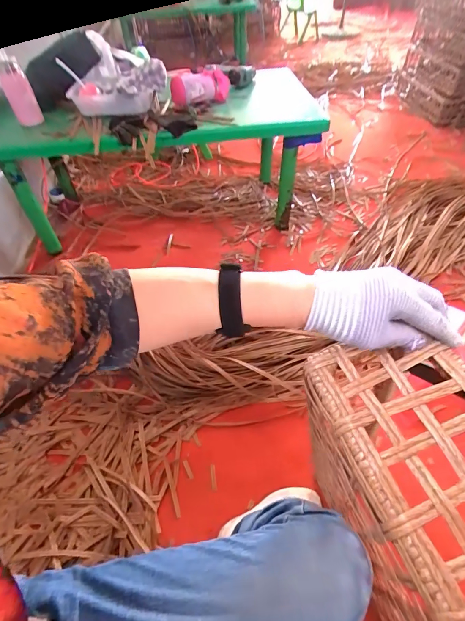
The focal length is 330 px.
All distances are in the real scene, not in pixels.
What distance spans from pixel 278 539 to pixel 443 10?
2.79m

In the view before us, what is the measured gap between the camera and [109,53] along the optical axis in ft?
4.12

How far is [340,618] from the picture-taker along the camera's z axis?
0.32 m

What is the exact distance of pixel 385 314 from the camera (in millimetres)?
293

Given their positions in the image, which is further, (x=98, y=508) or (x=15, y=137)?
(x=15, y=137)

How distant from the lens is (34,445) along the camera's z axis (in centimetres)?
94.5

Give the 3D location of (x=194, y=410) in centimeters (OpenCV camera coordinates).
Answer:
(-11.4, 29.9, 98.9)

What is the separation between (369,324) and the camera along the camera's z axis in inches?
11.68

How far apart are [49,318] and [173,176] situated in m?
2.12

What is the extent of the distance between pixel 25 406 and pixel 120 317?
0.334 feet

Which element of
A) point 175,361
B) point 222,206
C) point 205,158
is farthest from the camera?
point 205,158

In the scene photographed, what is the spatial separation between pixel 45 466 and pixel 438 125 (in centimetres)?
295.1

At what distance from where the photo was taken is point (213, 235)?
1723 mm

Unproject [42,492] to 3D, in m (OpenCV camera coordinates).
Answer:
(-0.493, 0.473, 0.862)

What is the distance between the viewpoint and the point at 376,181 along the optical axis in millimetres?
1937

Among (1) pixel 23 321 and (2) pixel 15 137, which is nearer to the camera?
(1) pixel 23 321

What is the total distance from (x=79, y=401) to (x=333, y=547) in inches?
35.12

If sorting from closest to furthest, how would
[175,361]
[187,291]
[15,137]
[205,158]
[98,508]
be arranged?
1. [187,291]
2. [98,508]
3. [175,361]
4. [15,137]
5. [205,158]

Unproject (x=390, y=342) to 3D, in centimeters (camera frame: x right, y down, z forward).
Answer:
(14.9, 3.0, 30.9)

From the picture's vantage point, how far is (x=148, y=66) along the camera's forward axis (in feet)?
3.58

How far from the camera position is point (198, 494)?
86.4 cm

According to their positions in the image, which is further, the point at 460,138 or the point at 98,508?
the point at 460,138

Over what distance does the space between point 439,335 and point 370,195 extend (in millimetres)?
1828
